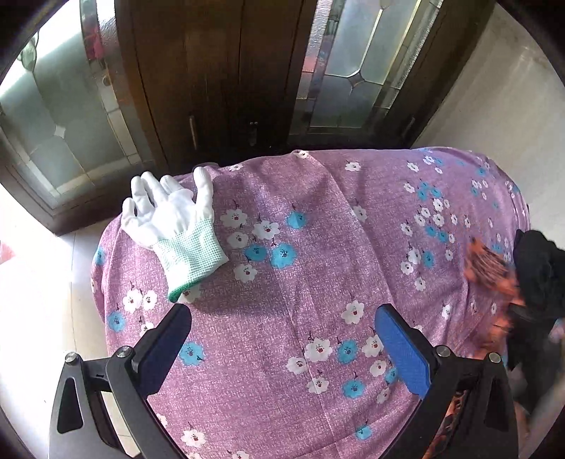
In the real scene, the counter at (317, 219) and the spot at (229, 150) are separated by 50 centimetres, point to point.
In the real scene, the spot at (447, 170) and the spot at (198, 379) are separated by 52 centimetres, point to point.
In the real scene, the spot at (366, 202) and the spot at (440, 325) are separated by 19 centimetres, point to point.
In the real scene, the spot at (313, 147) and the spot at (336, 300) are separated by 65 centimetres, point to point.
